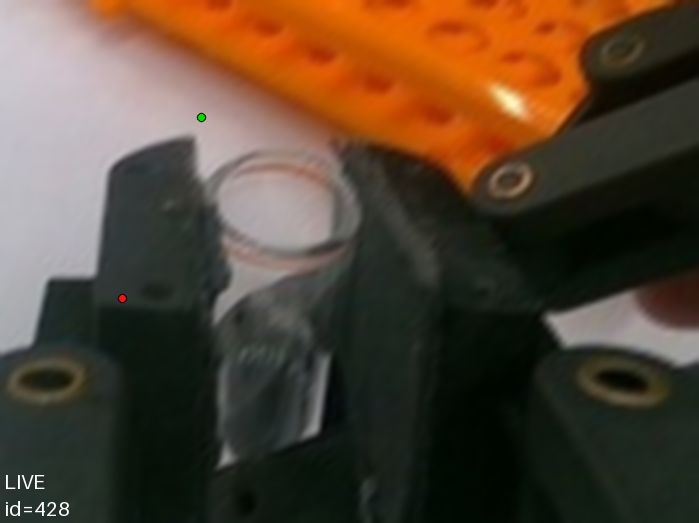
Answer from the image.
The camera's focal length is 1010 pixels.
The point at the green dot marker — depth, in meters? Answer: 0.331 m.
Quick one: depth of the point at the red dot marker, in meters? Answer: 0.078 m.
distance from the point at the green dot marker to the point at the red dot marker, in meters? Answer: 0.260 m.
